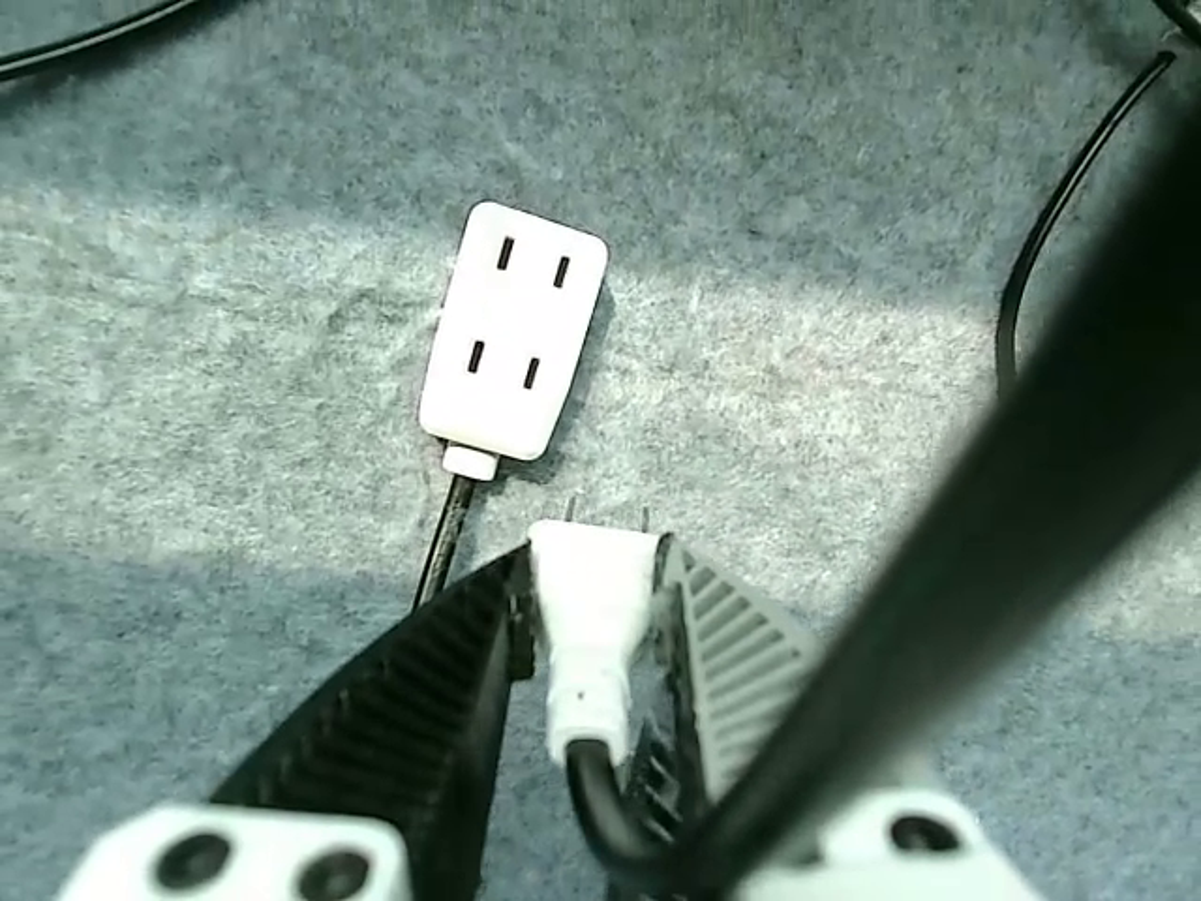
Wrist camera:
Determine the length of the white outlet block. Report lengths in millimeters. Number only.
55
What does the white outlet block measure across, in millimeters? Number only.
34
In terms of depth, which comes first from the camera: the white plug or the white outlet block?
white plug
